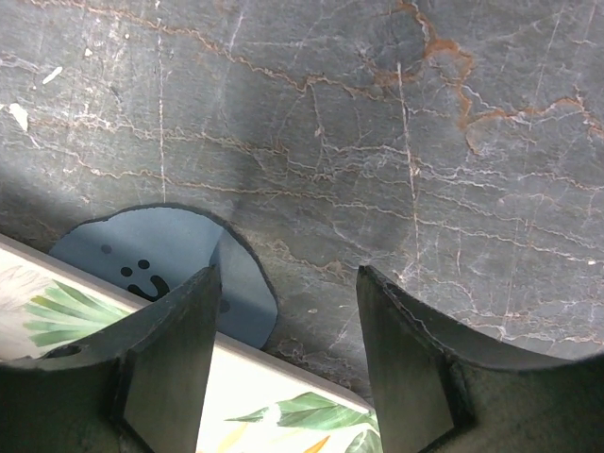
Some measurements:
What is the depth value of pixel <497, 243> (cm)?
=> Depth: 15.9 centimetres.
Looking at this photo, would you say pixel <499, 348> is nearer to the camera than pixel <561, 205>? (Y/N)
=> Y
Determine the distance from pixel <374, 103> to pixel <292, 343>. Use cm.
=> Estimated: 10.4 centimetres.
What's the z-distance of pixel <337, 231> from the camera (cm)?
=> Estimated at 15.0 centimetres.
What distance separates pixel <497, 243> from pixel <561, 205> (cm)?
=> It's about 2.6 centimetres.
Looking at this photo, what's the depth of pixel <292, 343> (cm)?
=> 17.5 centimetres or so.
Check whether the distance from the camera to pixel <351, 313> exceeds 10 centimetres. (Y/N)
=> Y
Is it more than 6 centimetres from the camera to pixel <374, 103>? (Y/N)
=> Y
